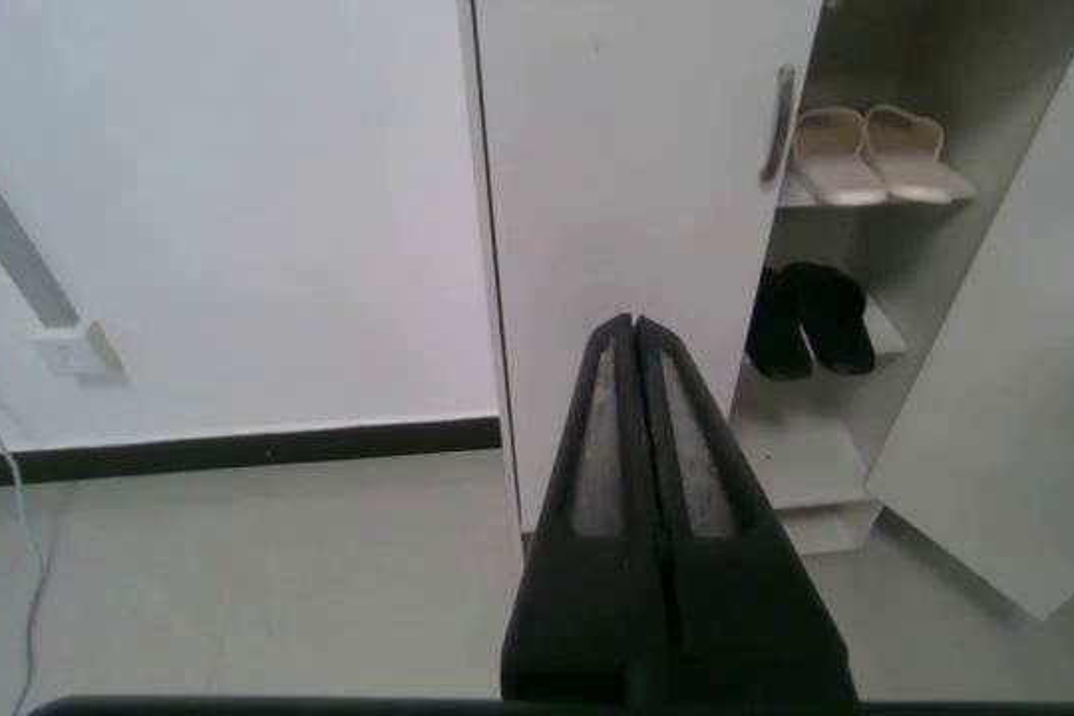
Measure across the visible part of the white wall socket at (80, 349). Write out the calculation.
Physical span ≈ 7.8 cm
Opposite edges: (43, 358), (109, 343)
Span in the image = √((109 − 43)² + (358 − 343)²) = 68 px
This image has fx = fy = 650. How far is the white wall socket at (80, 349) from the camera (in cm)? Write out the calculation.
Distance from the camera = focal length × physical span / span in the image = 650 × 7.8 / 68 = 74.6 cm
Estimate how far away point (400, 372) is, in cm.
89.5
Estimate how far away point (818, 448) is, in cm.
85.8
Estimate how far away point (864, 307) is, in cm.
73.6
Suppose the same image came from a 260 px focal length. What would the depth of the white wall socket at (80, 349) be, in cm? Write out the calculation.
Distance from the camera = focal length × physical span / span in the image = 260 × 7.8 / 68 = 29.8 cm
